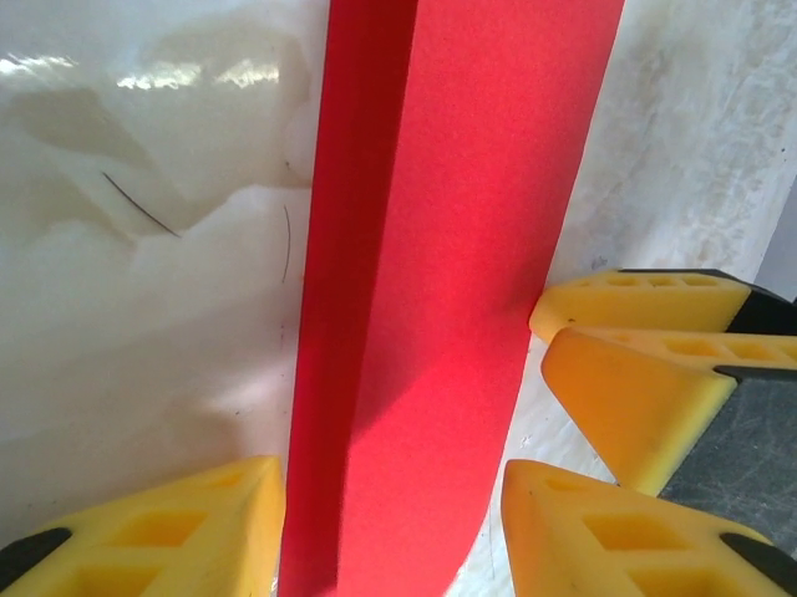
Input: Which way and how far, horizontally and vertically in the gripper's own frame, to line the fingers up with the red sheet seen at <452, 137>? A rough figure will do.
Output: right 1 cm, then up 6 cm
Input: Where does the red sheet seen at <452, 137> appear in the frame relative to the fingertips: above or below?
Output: above
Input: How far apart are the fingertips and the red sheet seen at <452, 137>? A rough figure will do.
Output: 7 cm
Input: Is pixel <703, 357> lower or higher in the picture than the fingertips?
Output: higher
